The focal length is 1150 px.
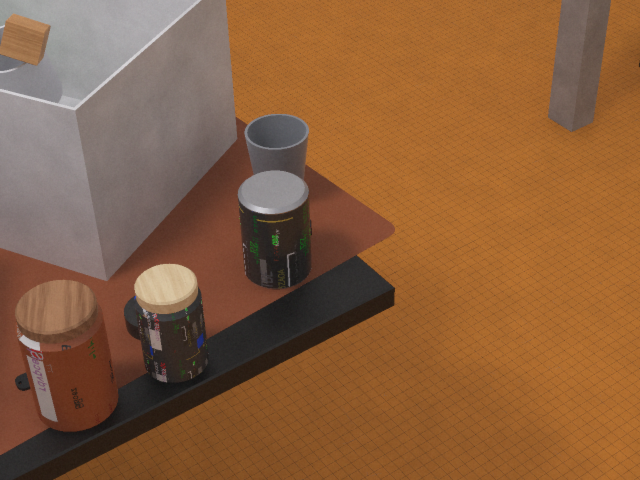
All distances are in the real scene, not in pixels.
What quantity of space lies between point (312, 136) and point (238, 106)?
214 millimetres

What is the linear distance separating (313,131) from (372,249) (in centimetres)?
43.2

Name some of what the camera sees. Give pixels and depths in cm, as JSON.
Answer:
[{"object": "jar", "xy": [66, 355], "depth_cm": 101.9}]

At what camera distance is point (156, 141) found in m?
1.28

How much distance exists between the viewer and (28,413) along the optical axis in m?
1.11

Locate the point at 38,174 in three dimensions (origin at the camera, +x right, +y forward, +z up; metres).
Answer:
(-0.293, 1.199, 0.068)

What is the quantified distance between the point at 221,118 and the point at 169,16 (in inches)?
5.39

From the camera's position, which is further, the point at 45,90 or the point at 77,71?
the point at 77,71

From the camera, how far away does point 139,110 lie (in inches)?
48.31

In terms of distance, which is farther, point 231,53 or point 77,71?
point 231,53

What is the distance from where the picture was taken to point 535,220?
2.29m

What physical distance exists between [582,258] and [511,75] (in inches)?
26.65

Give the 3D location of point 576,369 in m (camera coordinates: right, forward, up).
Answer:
(0.439, 1.970, -0.222)

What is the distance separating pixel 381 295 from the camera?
4.043 ft

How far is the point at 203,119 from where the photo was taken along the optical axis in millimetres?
1366

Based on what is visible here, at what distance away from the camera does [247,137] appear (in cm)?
130.0

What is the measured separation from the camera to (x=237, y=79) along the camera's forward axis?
8.984ft

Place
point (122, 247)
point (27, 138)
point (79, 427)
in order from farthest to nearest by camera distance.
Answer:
1. point (122, 247)
2. point (27, 138)
3. point (79, 427)
